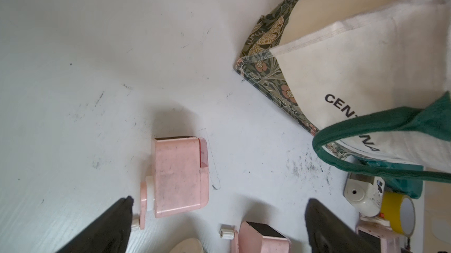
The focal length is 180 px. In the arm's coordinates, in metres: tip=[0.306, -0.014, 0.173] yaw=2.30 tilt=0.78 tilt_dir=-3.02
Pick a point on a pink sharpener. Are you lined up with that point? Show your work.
Pink sharpener: pixel (180, 177)
Spot straight below the gripper: (169, 172)
Error right in the image ~ 0.012 m
Error up in the image ~ -0.006 m
Image right, in the arm's axes = (cos(yaw), sin(yaw)) = (cos(2.30), sin(2.30)) = (-0.666, 0.746)
Image up, in the arm's axes = (-sin(yaw), cos(yaw)) = (-0.746, -0.666)
Move = error right * image right + error up * image up = 0.012 * (-0.666, 0.746) + (-0.006) * (-0.746, -0.666) = (-0.004, 0.013) m
New position = tip + move = (0.306, -0.014) + (-0.004, 0.013) = (0.302, -0.001) m
Length of the move = sqrt((-0.004)**2 + 0.013**2) = 0.014 m
Lined up (within 0.02 m)? 0.014 < 0.02, so yes
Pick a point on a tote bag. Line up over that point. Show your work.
Tote bag: pixel (362, 74)
Spot straight below the gripper: (169, 172)
Error right in the image ~ 0.149 m
Error up in the image ~ 0.091 m
Image right, in the arm's axes = (cos(yaw), sin(yaw)) = (cos(2.30), sin(2.30)) = (-0.666, 0.746)
Image up, in the arm's axes = (-sin(yaw), cos(yaw)) = (-0.746, -0.666)
Move = error right * image right + error up * image up = 0.149 * (-0.666, 0.746) + 0.091 * (-0.746, -0.666) = (-0.167, 0.051) m
New position = tip + move = (0.306, -0.014) + (-0.167, 0.051) = (0.139, 0.037) m
Length of the move = sqrt((-0.167)**2 + 0.051**2) = 0.175 m
Lined up before moving (within 0.02 m)? 0.175 >= 0.02, so no
